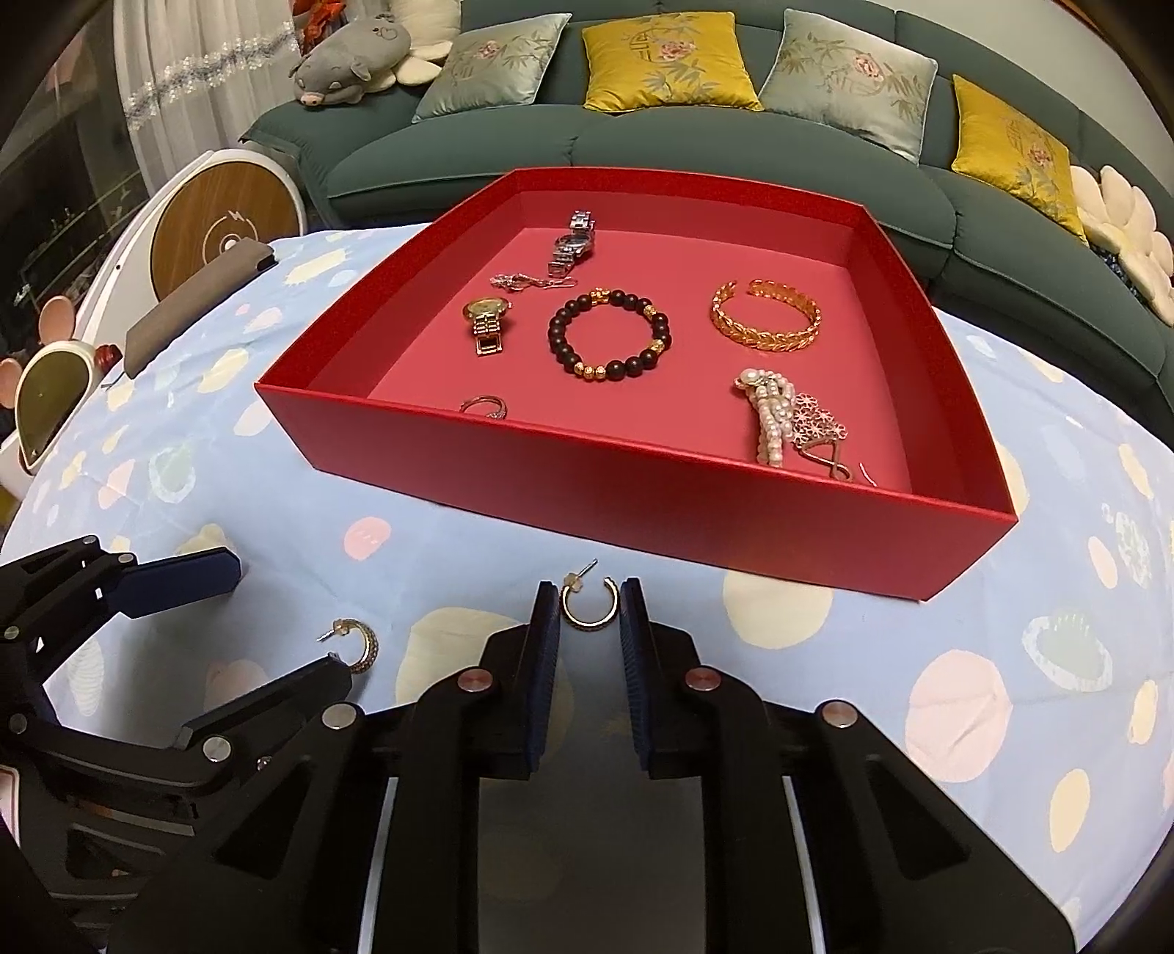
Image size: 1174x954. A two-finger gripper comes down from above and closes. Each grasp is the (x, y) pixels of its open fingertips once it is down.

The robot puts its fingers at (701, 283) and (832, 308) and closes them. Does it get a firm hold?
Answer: No

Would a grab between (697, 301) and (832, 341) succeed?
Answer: Yes

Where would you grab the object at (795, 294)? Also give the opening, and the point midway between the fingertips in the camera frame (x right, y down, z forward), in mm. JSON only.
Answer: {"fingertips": [[693, 297], [836, 335]], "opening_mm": 77, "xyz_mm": [90, -81, 205]}

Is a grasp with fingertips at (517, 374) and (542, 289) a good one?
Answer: No

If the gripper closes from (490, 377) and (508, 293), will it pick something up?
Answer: Yes

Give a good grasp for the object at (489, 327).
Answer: [[446, 338], [534, 323]]

